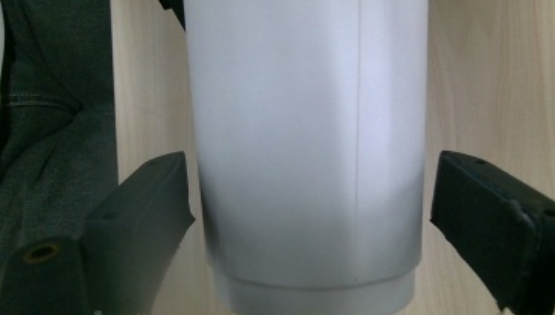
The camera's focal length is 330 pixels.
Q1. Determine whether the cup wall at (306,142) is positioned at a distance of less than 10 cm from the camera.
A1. yes

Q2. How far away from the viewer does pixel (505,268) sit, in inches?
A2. About 2.8 in.

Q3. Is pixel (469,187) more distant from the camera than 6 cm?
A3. yes

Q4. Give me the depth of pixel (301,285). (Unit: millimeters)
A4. Roughly 89 mm from the viewpoint.

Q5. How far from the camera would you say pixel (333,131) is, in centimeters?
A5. Looks like 7.3 cm.

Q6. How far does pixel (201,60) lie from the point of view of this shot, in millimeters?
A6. Looks like 80 mm.

